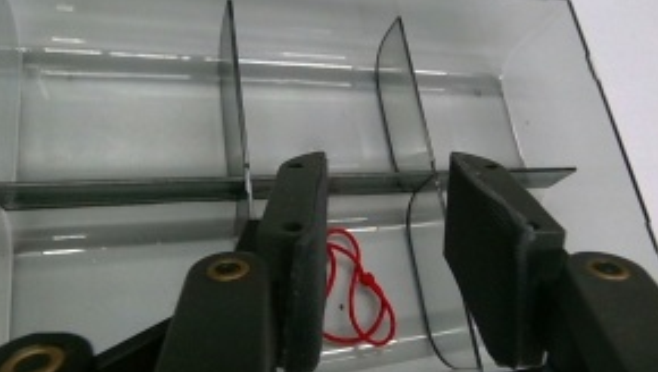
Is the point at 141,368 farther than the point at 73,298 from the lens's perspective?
No

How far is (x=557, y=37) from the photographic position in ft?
0.587

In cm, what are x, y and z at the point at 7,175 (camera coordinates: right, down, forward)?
(-8.4, -0.3, 13.2)

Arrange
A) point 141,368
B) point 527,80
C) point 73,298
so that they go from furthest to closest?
point 527,80
point 73,298
point 141,368

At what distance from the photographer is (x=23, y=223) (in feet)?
0.442

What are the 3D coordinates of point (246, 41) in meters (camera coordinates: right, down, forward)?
(-0.029, -0.051, 0.177)

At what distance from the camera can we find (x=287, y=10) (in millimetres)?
180

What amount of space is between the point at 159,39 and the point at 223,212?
0.207 ft

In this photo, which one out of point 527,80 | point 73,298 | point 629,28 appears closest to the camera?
point 73,298

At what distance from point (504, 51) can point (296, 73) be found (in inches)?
3.54

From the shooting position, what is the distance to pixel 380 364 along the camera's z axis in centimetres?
15.1

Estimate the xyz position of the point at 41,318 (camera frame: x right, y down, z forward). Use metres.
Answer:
(-0.074, 0.034, 0.129)

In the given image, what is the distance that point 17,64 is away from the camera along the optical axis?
0.483ft

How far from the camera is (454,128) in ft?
0.635

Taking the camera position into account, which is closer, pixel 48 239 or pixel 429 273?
pixel 48 239

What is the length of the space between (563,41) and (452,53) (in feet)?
0.145

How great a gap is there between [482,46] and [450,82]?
22 mm

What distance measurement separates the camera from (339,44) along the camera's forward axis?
0.617 ft

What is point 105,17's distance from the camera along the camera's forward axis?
0.163 meters

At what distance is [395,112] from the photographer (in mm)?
174

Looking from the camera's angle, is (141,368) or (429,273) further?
(429,273)

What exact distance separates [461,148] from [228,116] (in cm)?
9.1

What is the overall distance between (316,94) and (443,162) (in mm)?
54
